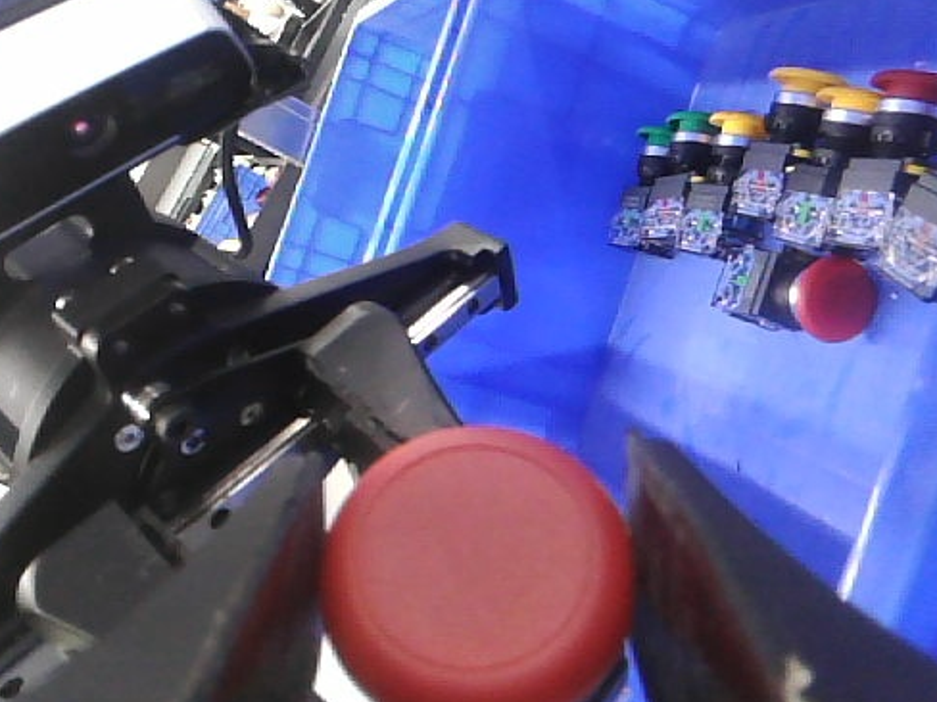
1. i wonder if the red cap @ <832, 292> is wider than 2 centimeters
yes
